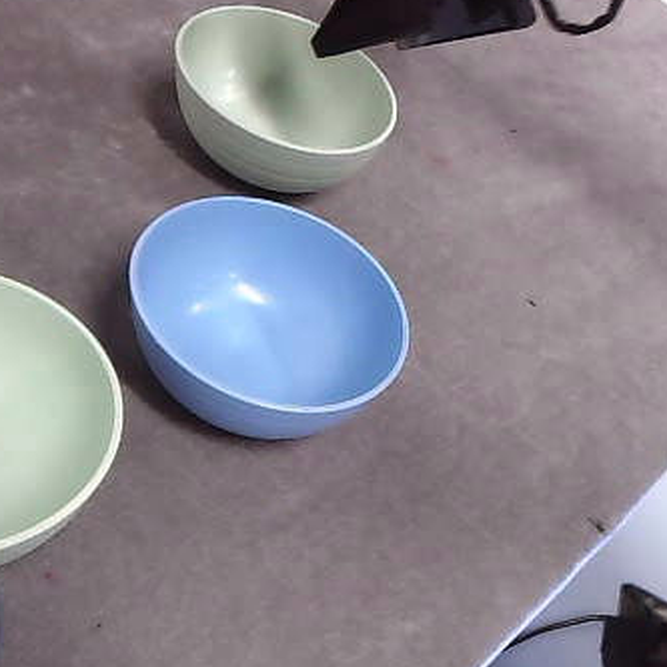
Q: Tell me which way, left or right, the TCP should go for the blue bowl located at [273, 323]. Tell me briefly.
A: Confirmed: left.
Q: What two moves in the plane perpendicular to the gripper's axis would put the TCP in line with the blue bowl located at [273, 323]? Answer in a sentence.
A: It's 1.8 centimetres left and 4.1 centimetres down in the gripper's frame.
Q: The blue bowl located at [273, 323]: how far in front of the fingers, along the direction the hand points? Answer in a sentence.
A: That'd be 36.0 centimetres.
